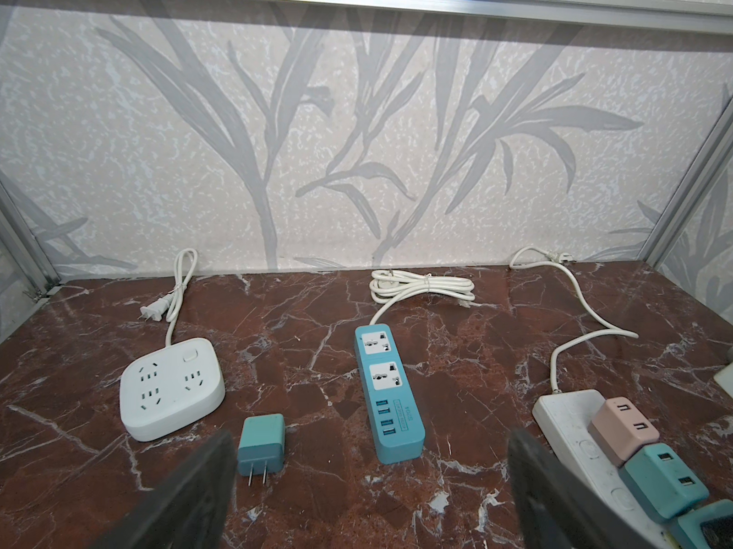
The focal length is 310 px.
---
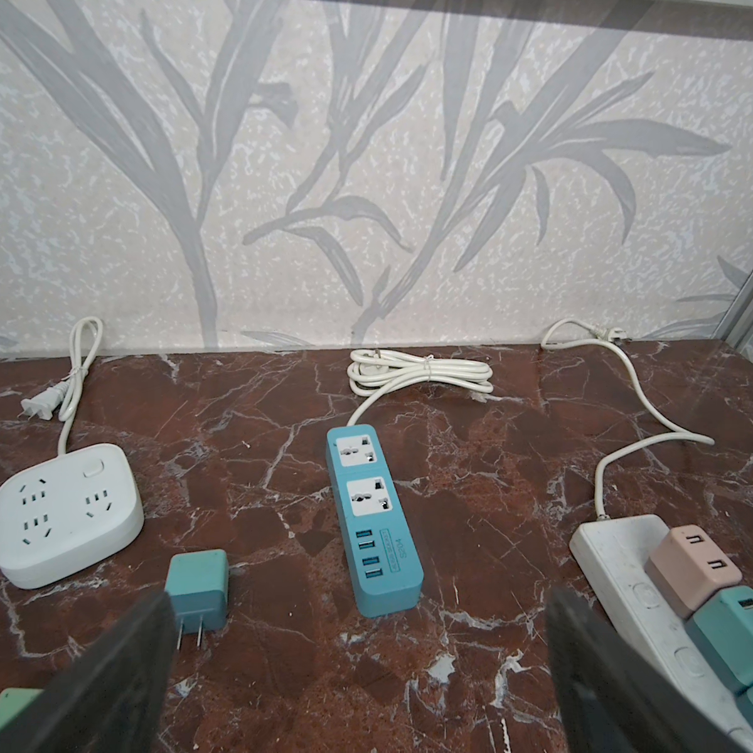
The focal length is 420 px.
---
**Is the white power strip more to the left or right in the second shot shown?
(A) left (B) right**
B

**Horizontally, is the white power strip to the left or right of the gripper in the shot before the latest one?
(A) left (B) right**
B

